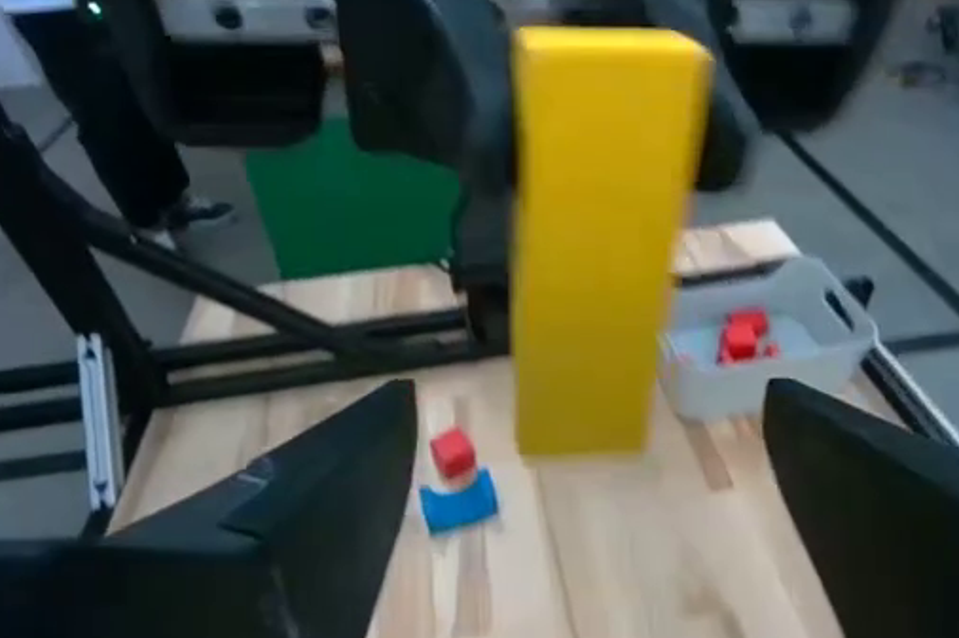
Query: Right or left? Which way must the bin @ (806, 356) be moved for it to appear horizontally centred in the photo?
Result: left
Query: Toward the bin @ (806, 356): must the yellow bar block @ (597, 237) shift left or right in the frame?
Result: right
Query: Looking at the gripper camera image, is the yellow bar block @ (597, 237) wider than 1cm?
Result: yes
Query: The bin @ (806, 356) is the target. Does the yellow bar block @ (597, 237) need to go farther from the camera or closer to it to reach it? Answer with one word.
Result: farther
